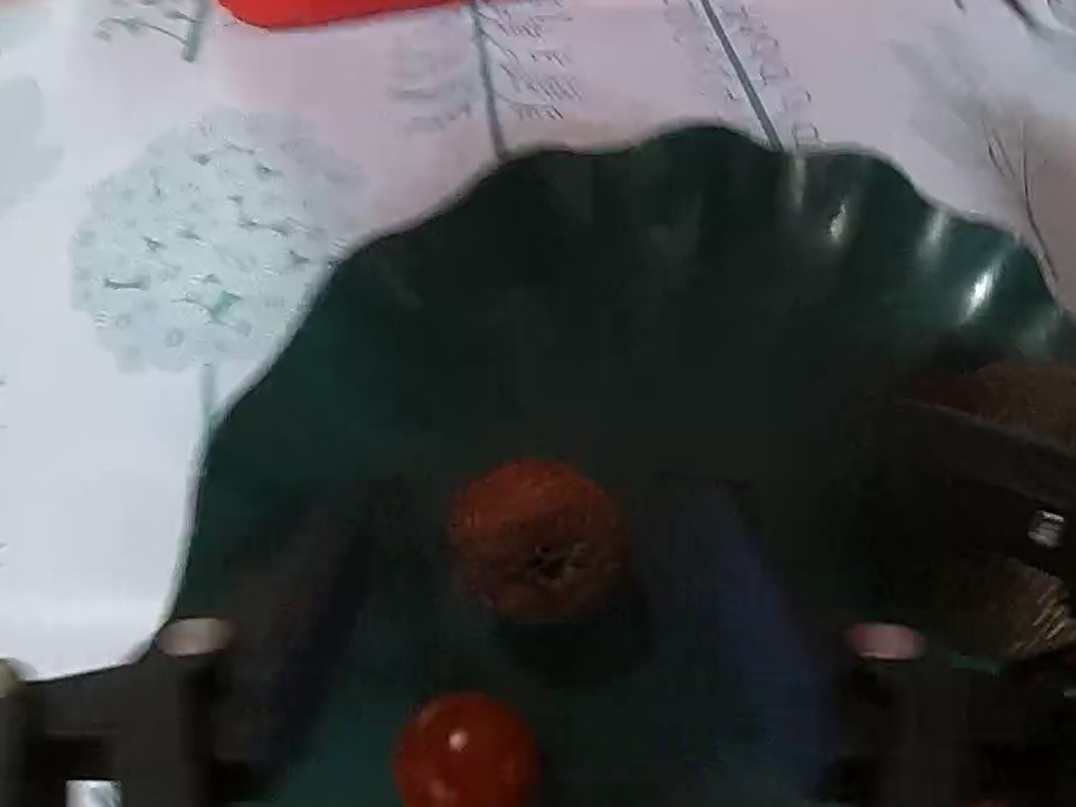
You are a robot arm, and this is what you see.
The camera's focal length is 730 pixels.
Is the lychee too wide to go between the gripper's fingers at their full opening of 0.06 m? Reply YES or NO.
NO
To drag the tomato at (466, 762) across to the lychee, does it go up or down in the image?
up
